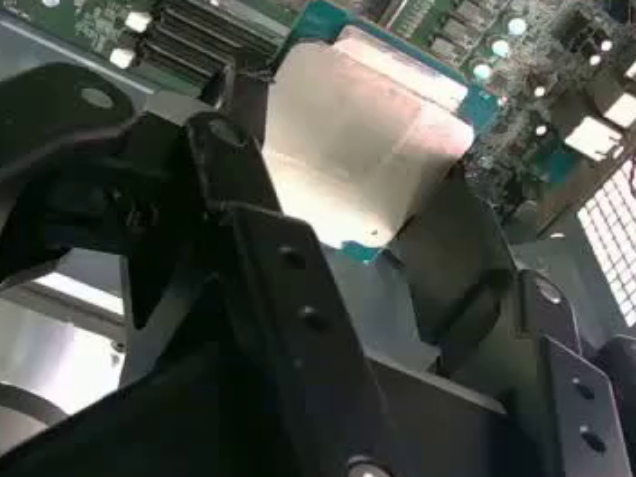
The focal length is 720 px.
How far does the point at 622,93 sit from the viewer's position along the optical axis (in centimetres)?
31.9

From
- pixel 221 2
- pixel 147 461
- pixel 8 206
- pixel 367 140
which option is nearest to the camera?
pixel 147 461

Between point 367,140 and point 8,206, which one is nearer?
point 8,206

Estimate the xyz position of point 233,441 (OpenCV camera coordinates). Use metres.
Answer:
(-0.008, 0.019, 0.071)

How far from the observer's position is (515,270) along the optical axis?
124 mm

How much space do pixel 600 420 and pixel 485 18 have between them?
266 mm

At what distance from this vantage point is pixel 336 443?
65 mm

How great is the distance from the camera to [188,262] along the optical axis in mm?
96

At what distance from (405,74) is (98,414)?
9.1cm

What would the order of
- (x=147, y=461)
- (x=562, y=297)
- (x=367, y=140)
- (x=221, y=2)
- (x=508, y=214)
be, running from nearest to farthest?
(x=147, y=461)
(x=562, y=297)
(x=367, y=140)
(x=221, y=2)
(x=508, y=214)

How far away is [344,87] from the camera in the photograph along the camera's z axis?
0.14 meters

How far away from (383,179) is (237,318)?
0.252 feet

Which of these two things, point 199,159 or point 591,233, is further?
point 591,233

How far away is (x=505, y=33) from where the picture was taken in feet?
1.08

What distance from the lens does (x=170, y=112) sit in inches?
4.58

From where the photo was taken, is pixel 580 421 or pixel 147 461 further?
pixel 580 421

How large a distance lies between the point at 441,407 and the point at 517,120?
0.29 m

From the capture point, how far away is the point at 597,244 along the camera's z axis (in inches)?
12.93

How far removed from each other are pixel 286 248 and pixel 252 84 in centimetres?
5.4

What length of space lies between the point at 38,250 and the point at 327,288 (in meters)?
0.04

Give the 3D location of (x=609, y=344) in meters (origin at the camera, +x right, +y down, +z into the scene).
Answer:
(0.047, 0.017, 0.117)

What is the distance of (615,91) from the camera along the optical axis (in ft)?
1.06

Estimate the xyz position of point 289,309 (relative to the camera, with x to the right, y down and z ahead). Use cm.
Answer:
(-0.3, 0.7, 7.7)
